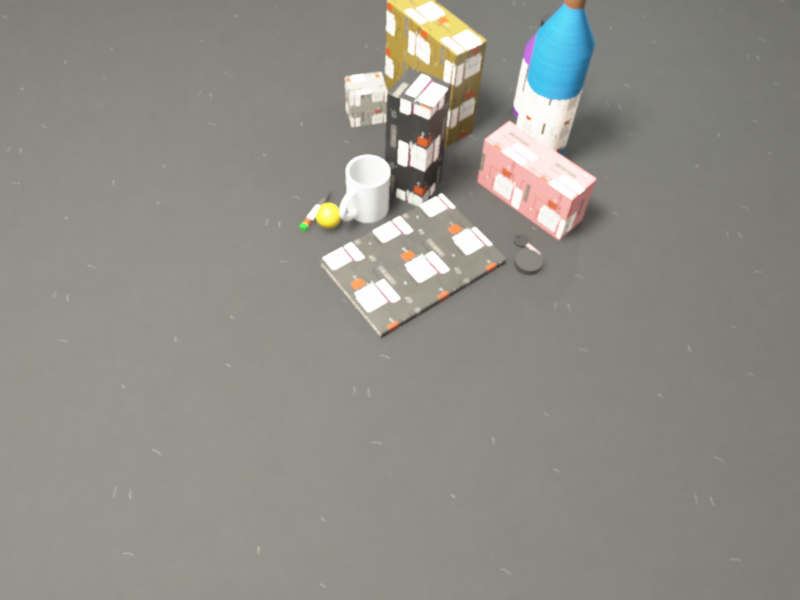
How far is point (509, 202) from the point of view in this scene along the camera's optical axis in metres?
1.27

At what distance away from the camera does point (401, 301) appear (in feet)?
3.74

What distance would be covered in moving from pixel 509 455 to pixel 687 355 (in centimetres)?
31.5

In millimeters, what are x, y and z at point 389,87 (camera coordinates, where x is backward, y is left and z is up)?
(-1387, 19, 381)

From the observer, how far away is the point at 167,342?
1.10 m

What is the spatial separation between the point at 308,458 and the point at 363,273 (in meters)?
0.30

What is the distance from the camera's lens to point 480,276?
46.42 inches

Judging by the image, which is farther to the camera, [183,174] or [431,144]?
[183,174]

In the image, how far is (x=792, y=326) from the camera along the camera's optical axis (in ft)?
3.79

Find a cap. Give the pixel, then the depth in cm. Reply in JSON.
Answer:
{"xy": [528, 262], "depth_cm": 119.1}

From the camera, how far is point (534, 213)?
123.8 centimetres

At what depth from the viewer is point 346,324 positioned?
1.13 m

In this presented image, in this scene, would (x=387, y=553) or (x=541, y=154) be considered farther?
(x=541, y=154)

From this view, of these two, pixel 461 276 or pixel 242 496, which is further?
pixel 461 276

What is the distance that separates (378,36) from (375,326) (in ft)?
2.22

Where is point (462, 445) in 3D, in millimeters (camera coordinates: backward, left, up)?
(-1030, -83, -194)

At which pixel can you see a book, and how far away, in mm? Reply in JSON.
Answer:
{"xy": [411, 264], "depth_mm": 1180}

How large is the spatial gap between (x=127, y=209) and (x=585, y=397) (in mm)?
766

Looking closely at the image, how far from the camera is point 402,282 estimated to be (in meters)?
1.16
